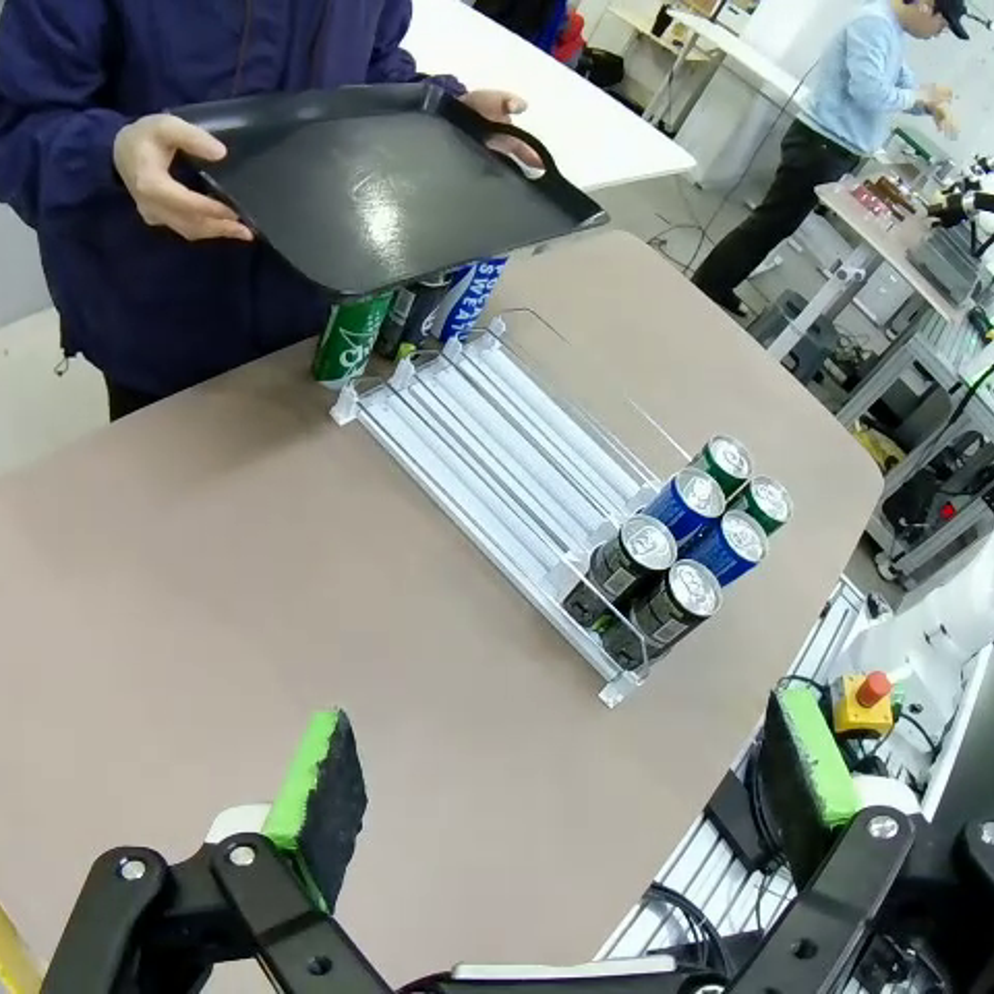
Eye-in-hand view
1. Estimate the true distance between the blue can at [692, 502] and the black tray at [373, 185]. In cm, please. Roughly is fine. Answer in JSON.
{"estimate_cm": 38}
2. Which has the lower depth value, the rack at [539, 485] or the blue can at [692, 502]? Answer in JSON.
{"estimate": "blue can"}
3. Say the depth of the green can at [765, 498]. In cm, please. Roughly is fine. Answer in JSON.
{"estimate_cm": 66}
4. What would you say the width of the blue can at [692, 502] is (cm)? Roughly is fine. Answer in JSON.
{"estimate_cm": 5}
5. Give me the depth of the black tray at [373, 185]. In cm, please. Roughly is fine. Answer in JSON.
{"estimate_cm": 60}
